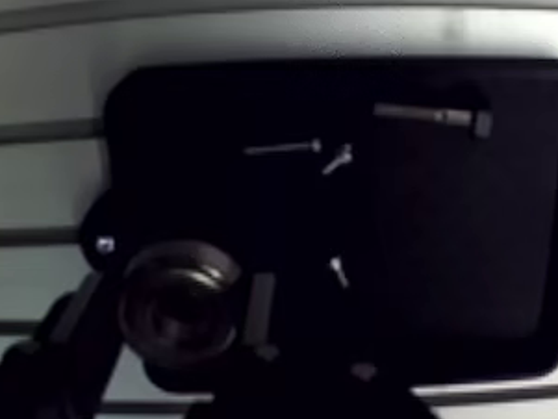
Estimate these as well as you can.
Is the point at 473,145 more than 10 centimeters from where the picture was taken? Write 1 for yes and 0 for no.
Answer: 1
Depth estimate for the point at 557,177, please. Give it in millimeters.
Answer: roughly 294 millimeters
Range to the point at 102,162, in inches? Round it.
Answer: roughly 12 inches
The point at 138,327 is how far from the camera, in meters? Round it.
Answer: roughly 0.17 meters
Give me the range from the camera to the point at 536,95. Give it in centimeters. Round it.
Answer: roughly 28 centimeters
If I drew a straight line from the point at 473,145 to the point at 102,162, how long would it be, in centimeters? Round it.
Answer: roughly 16 centimeters
